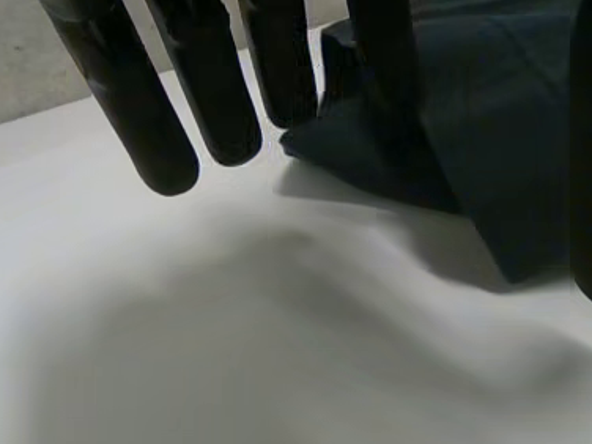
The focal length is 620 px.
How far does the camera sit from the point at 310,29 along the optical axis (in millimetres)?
616

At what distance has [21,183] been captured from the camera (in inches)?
12.75

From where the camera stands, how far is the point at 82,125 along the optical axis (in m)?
0.423

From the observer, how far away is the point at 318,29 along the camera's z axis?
59.9cm

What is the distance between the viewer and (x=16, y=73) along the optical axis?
0.516m

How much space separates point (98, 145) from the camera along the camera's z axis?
0.357 metres

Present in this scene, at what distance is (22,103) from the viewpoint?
1.714 feet
